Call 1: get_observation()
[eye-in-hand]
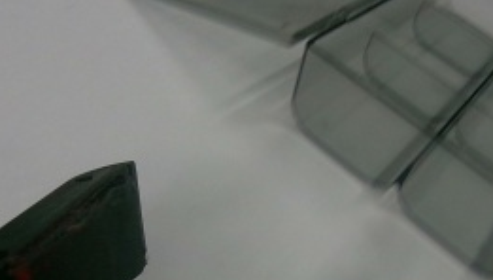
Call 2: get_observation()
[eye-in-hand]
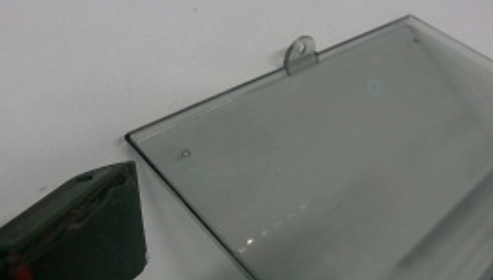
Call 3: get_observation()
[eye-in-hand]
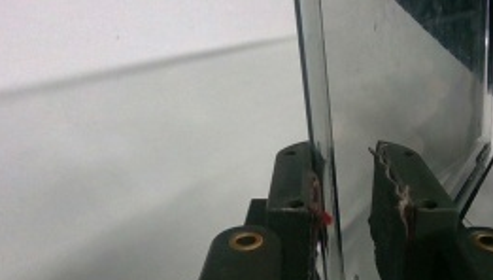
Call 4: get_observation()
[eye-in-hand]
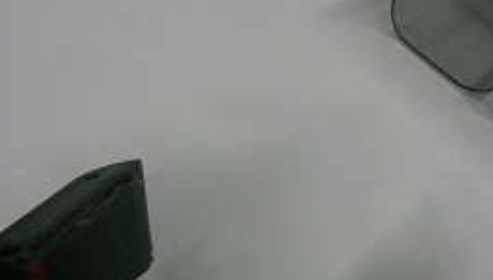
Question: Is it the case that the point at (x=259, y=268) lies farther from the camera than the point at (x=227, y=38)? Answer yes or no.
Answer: no

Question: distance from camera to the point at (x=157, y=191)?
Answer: Roughly 4.9 inches from the viewpoint.

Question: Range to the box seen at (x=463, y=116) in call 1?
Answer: The box seen at (x=463, y=116) in call 1 sits about 8.5 inches away.

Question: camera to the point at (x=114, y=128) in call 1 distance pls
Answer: About 7.2 inches.

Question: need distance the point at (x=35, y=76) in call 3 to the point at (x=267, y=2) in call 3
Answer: About 7.3 inches, straight-line.

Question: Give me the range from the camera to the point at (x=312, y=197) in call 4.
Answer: Its depth is about 5.1 inches.

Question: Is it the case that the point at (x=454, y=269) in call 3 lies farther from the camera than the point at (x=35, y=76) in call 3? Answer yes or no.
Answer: no

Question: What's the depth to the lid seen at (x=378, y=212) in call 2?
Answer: Close to 6.7 inches.

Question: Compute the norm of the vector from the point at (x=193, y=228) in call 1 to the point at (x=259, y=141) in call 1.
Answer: They're about 2.0 inches apart.

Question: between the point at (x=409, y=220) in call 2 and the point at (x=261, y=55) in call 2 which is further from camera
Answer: The point at (x=261, y=55) in call 2, by depth.

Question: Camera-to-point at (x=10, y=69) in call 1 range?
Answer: Close to 7.7 inches.

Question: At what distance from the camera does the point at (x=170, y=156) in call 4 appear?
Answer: Roughly 5.2 inches from the viewpoint.

